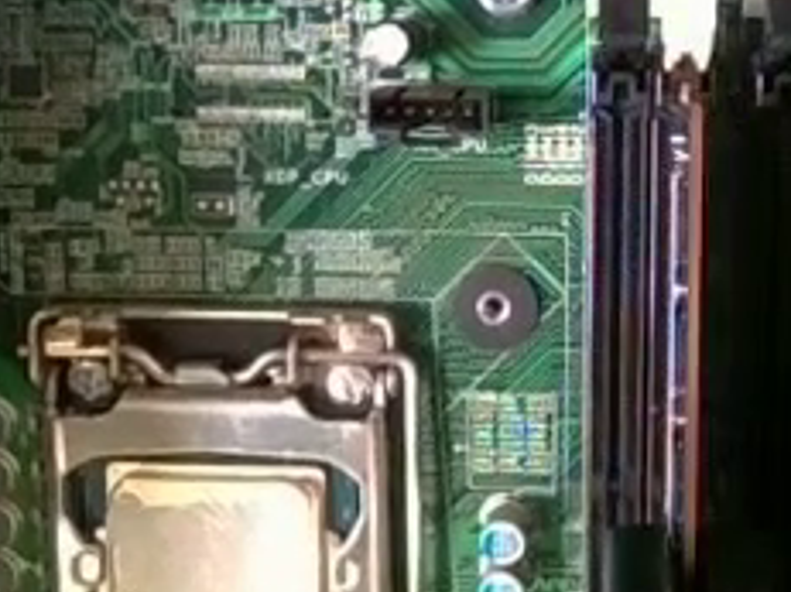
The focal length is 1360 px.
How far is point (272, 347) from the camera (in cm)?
18.4
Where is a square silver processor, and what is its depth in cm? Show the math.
Location: (217, 542)
Edges: (107, 578), (327, 578)
Size in the image = 327 - 107 = 220 px
Real size ≈ 3.0 cm
Distance from the camera = focal length * real size / size in the image = 1360 * 3.0 / 220 = 18.5 cm
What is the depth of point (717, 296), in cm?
15.8
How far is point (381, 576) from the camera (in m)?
0.187
